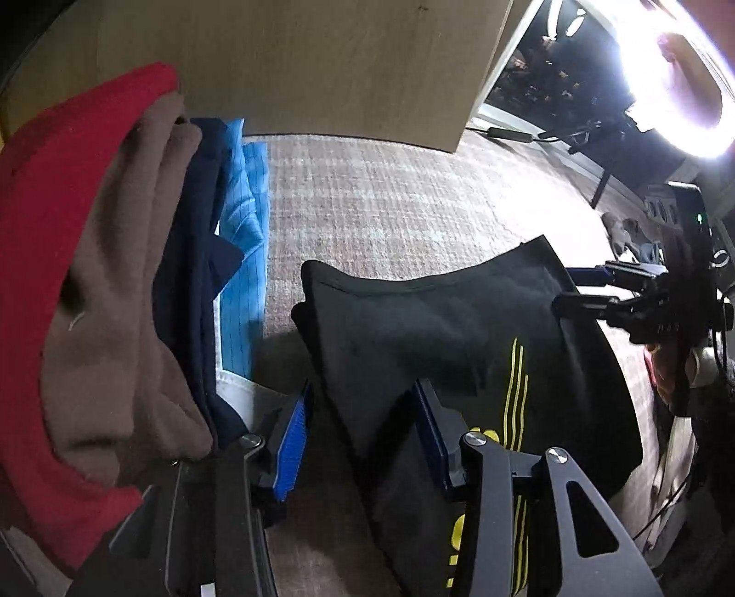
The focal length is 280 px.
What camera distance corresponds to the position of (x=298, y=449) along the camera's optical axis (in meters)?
0.088

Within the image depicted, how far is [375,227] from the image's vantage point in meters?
0.196

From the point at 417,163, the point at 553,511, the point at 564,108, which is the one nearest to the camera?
the point at 553,511

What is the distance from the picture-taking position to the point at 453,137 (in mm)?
240

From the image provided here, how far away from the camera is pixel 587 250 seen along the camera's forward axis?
27.5 centimetres

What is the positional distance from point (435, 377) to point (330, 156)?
193 millimetres

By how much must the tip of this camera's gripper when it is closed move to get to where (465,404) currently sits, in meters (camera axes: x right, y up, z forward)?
(0.054, -0.015, 0.007)

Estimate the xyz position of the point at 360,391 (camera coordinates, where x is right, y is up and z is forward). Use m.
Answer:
(-0.001, -0.034, 0.115)

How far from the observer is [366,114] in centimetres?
20.7

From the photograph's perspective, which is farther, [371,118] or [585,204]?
[585,204]

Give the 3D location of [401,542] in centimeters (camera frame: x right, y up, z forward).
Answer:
(1.7, -10.7, 9.8)

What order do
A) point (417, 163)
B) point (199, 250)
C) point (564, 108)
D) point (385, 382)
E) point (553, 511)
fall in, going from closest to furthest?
1. point (553, 511)
2. point (199, 250)
3. point (385, 382)
4. point (417, 163)
5. point (564, 108)

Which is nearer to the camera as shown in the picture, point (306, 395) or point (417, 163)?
point (306, 395)

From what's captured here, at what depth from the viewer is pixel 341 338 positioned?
0.121 metres

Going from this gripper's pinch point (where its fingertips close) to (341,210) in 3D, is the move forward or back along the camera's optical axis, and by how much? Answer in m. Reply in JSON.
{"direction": "forward", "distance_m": 0.064}

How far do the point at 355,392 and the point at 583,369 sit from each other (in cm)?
16.3

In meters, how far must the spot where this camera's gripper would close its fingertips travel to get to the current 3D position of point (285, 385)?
0.042

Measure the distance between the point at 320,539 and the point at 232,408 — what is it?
0.283ft

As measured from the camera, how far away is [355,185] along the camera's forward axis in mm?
208

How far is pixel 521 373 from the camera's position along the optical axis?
0.506ft

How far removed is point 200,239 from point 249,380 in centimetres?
6.7

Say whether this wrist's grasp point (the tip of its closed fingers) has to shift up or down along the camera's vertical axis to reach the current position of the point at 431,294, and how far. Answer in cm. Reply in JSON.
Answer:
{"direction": "up", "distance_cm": 4.4}

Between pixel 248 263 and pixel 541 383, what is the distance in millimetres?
193

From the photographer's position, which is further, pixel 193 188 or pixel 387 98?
pixel 387 98

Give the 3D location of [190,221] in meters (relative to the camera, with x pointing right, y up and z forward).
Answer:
(-0.071, 0.036, 0.096)

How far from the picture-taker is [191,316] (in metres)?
0.088

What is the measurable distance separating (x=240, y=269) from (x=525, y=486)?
15.6 cm
